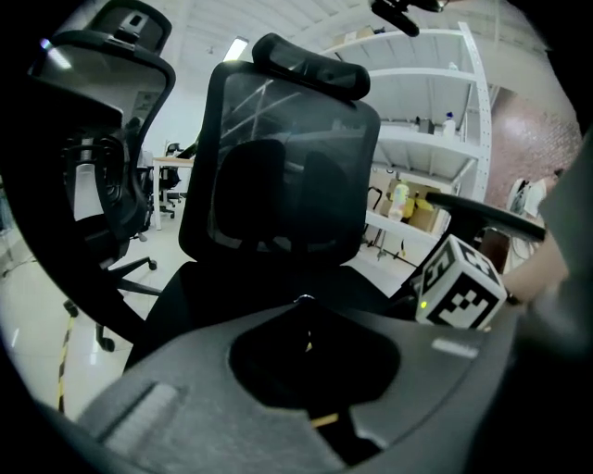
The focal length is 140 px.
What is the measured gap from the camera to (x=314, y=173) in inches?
12.82

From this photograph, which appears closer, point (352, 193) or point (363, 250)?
point (352, 193)

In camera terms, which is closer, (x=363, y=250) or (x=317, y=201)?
(x=317, y=201)

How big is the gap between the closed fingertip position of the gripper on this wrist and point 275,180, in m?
0.272

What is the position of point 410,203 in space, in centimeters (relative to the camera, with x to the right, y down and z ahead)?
(53.0, -15.7, 56.7)

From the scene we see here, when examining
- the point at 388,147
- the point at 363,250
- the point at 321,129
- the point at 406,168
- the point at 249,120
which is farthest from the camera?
the point at 363,250

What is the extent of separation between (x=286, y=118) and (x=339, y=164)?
0.589ft

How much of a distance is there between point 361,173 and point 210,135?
0.387 metres

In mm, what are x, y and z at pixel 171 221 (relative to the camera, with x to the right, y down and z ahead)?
(-1437, -152, 1206)

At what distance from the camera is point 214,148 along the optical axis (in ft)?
0.773

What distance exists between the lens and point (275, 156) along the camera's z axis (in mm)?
287

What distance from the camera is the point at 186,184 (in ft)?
7.381

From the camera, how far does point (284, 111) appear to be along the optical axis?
0.277 meters

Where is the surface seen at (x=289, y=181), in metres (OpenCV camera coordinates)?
(-0.029, -0.127, 0.315)

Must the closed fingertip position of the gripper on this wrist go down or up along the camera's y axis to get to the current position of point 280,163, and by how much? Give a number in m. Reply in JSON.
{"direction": "up", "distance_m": 0.218}

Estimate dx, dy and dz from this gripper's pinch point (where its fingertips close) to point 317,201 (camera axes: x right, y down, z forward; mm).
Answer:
(31, -140, 235)

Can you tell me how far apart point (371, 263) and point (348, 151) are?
90.1cm

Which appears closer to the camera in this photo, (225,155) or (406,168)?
(225,155)

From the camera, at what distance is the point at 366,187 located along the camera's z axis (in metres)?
0.368

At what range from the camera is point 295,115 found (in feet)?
0.939

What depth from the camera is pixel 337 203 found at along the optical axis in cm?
35.7

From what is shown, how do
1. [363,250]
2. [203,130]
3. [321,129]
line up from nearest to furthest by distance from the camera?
[203,130]
[321,129]
[363,250]

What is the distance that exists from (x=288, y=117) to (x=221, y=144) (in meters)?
0.174

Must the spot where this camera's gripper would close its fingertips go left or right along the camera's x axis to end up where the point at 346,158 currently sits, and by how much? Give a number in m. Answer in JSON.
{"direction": "right", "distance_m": 0.116}

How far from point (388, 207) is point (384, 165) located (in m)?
0.557

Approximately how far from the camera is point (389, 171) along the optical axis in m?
0.980

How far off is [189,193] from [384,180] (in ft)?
7.000
